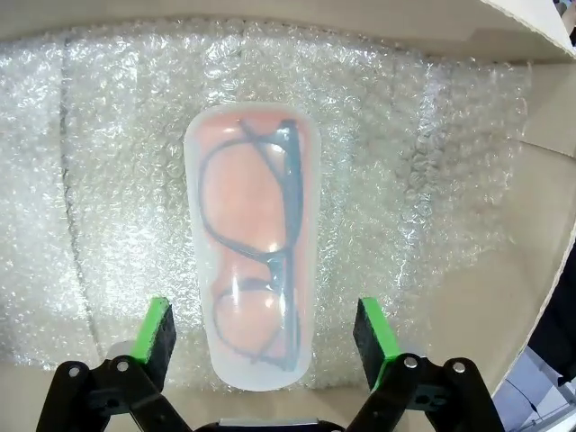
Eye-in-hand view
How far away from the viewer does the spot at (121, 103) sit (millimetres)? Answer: 141 mm.
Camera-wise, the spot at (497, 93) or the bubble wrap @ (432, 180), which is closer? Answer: The spot at (497, 93).
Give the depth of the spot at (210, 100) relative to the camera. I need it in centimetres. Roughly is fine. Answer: 15 cm.
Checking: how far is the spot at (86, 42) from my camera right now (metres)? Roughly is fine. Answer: 0.12 m.
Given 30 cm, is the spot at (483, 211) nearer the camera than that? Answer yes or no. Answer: Yes.
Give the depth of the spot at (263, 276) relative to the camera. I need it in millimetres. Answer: 158 mm.
